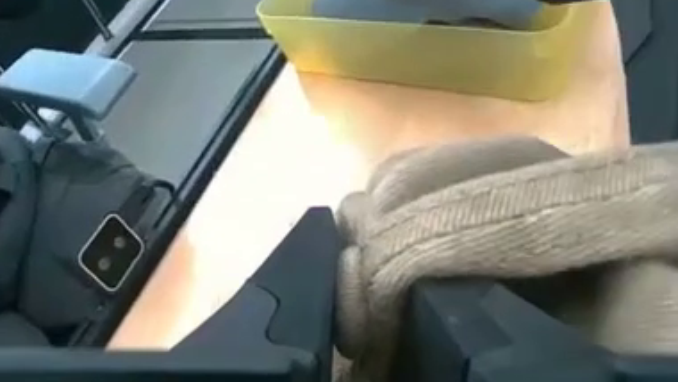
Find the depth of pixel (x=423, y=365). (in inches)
about 3.0 in
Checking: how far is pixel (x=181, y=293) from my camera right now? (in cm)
about 41.0 cm
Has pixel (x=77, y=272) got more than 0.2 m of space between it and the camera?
yep
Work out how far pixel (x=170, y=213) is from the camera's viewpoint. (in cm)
about 45.4 cm
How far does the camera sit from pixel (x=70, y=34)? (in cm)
about 243.8 cm
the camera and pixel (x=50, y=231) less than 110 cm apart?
yep
